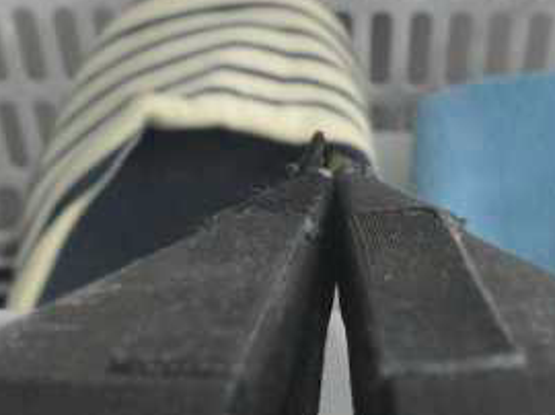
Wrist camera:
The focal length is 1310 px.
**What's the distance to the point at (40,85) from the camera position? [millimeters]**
535

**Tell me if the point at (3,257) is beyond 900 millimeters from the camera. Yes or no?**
no

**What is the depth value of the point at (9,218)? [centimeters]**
57.9

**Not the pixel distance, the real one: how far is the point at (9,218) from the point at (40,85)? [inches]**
2.9

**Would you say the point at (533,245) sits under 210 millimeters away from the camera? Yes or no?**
no

